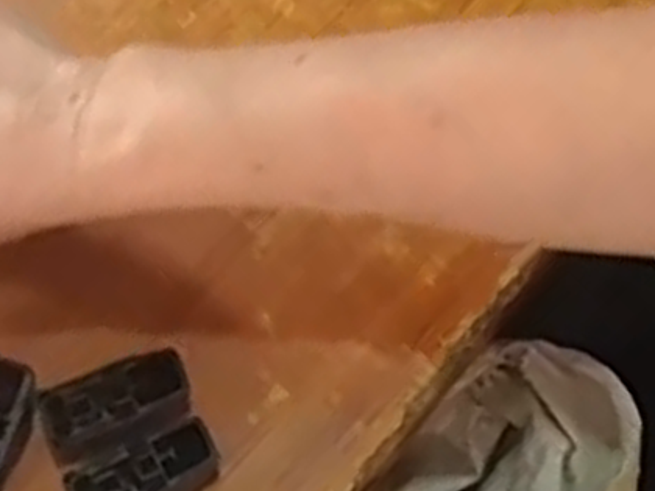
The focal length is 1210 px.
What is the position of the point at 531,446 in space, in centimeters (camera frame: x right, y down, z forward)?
(8.1, 8.0, 48.0)

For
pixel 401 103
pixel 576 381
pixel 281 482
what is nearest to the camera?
pixel 401 103

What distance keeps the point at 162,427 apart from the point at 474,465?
0.171m

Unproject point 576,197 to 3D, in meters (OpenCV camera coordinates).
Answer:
(0.069, -0.013, 0.339)

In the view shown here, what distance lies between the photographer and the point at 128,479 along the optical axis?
395mm

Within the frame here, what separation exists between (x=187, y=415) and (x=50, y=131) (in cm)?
10.8

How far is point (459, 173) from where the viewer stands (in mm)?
342

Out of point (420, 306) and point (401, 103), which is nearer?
point (401, 103)

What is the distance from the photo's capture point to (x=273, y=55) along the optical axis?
36.2 cm

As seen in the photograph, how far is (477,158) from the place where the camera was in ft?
1.110

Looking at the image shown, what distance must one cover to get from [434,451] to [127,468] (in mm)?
174

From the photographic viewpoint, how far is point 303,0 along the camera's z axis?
1.658ft

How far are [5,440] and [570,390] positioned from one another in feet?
0.710

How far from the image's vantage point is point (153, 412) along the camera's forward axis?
0.404m

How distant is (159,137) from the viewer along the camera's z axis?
0.343 meters

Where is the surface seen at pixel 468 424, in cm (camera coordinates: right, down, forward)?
(6.1, 7.8, 52.5)

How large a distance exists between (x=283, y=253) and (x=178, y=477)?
0.323ft

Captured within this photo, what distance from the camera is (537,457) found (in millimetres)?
473

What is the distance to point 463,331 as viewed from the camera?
44.3 cm

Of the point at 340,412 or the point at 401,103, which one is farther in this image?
the point at 340,412

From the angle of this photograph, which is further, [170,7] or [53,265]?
[170,7]

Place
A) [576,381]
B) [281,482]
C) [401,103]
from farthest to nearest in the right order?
[576,381]
[281,482]
[401,103]

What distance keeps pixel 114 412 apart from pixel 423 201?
133mm
